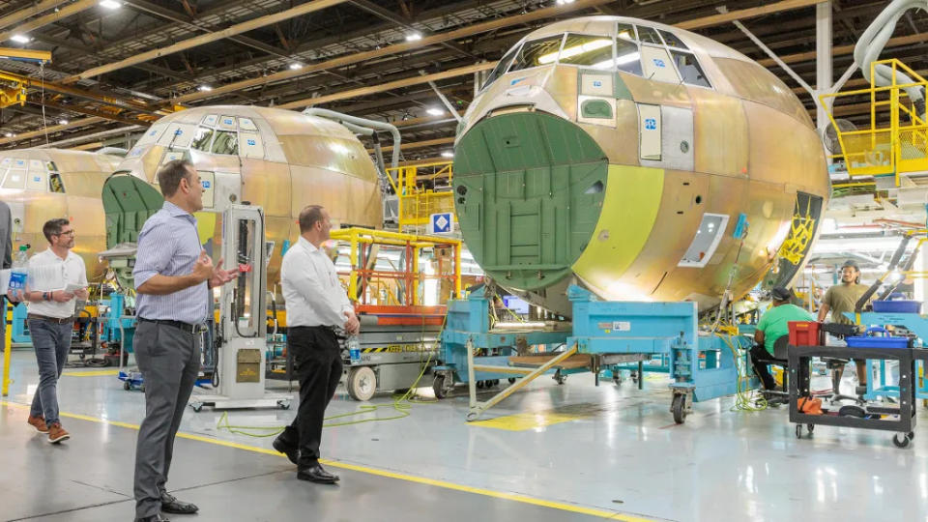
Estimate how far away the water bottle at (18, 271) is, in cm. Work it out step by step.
Opposite edges: (24, 245), (16, 292)
Actual size ~ 38.3 cm
Apparent size = sqrt((24 - 16)**2 + (292 - 245)**2) = 48 px
Focal length ~ 780 px
Distance from the camera = focal length * actual size / apparent size = 780 * 38.3 / 48 = 622.4 cm
